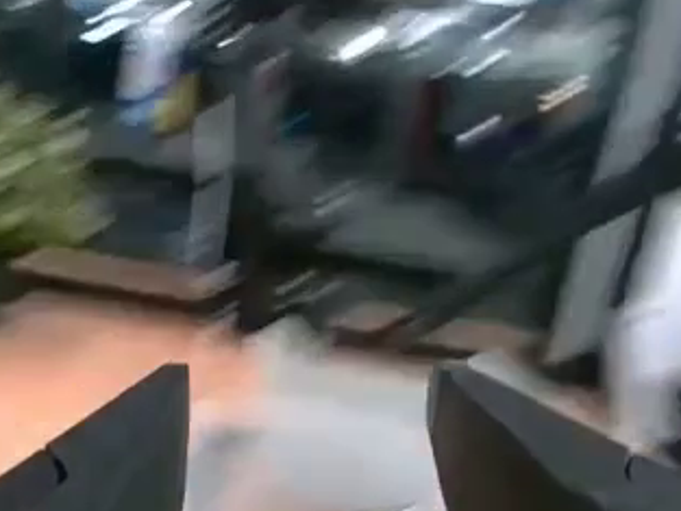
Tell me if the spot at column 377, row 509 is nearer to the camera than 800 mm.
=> Yes.
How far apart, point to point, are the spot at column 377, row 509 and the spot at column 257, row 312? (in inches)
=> 13.6
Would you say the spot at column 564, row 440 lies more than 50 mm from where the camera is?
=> Yes.
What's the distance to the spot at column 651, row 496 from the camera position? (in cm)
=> 6.6
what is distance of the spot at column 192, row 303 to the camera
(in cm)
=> 81.4
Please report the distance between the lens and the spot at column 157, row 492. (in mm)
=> 76
